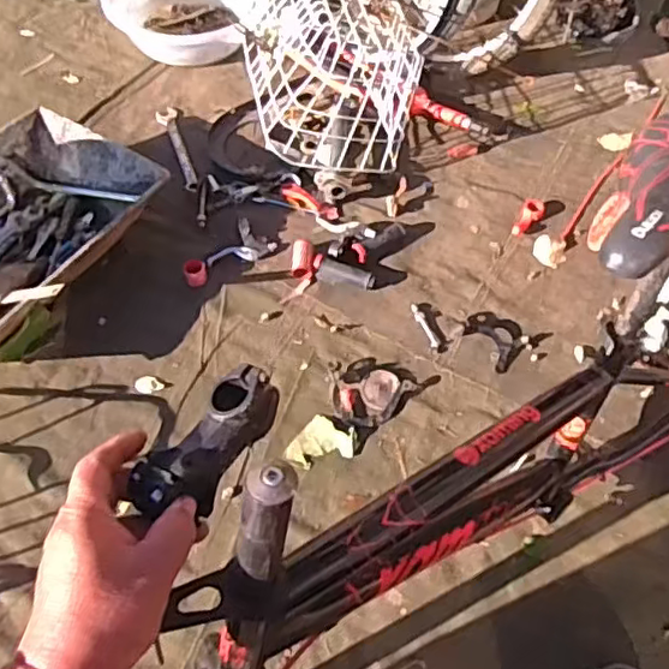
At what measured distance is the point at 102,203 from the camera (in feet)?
3.92

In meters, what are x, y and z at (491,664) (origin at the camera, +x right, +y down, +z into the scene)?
(0.176, 0.364, 0.844)

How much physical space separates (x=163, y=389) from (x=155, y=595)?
0.65 metres

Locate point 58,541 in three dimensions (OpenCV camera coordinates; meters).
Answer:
(-0.156, 0.114, 0.414)

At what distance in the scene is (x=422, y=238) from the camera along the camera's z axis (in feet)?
3.94

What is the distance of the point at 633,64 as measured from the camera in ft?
4.75

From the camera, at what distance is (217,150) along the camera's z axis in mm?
1282

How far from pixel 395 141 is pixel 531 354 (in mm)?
444

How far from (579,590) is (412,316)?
437mm

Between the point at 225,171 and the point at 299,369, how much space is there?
0.42 metres

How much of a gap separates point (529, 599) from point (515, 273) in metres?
0.50

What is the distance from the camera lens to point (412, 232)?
1.20m

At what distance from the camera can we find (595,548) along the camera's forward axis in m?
0.92

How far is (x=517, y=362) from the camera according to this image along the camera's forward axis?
1078 mm

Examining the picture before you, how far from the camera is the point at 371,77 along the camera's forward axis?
3.985 ft

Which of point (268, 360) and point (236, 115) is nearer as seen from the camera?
point (268, 360)

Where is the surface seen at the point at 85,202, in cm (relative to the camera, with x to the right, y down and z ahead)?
(-42.8, -23.1, 119.3)

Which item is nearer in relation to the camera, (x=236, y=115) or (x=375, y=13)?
(x=375, y=13)

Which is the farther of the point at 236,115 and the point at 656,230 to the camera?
the point at 236,115

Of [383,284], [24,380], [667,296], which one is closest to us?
[667,296]

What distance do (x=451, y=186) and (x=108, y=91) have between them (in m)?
0.70

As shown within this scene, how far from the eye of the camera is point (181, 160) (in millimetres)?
1270

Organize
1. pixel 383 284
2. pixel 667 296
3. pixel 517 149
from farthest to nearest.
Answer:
pixel 517 149 > pixel 383 284 > pixel 667 296
